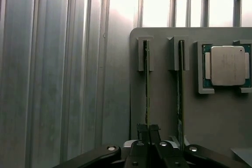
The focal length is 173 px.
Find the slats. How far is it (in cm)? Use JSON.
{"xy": [153, 6], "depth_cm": 20.5}
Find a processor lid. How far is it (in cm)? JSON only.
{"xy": [227, 65], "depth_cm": 18.1}
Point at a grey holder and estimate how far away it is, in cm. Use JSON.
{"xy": [218, 124], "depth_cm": 19.4}
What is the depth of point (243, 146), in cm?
19.5
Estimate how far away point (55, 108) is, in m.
0.198
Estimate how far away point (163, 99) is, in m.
0.193
